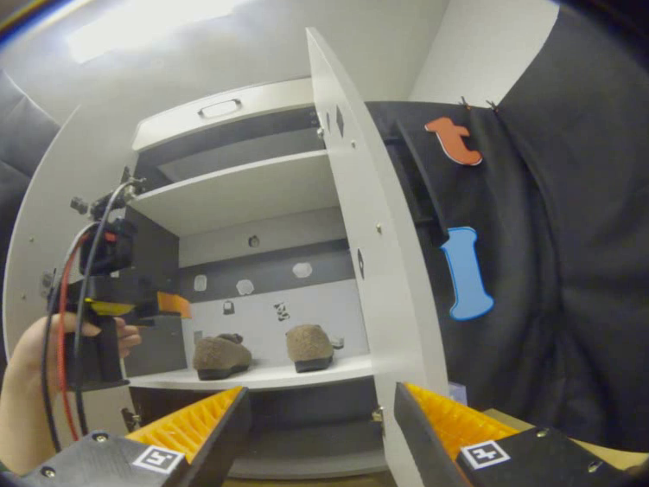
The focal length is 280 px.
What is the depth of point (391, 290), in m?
0.206
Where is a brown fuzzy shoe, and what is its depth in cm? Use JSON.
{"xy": [308, 340], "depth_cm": 42.2}
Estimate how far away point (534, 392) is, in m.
0.656
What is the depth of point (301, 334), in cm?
42.7
